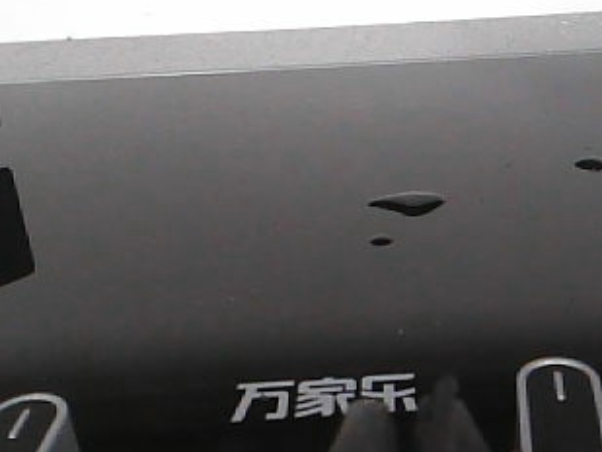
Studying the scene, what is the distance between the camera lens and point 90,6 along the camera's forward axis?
57.3 cm

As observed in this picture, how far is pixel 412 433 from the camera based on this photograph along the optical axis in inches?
4.03

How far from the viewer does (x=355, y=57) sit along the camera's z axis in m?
0.505

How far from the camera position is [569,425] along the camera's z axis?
16.4 cm

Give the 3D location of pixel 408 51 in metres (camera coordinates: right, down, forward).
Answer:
(0.057, -0.093, 0.507)

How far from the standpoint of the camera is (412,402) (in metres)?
0.239

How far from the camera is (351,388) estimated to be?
0.248 metres

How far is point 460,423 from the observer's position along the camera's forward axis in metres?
0.105

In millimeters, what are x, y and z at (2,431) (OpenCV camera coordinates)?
(-53, 37, 181)

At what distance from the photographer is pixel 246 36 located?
0.562m

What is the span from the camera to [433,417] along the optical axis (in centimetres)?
10.5

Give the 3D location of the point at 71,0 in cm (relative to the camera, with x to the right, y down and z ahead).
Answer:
(-13.2, -13.0, 57.2)
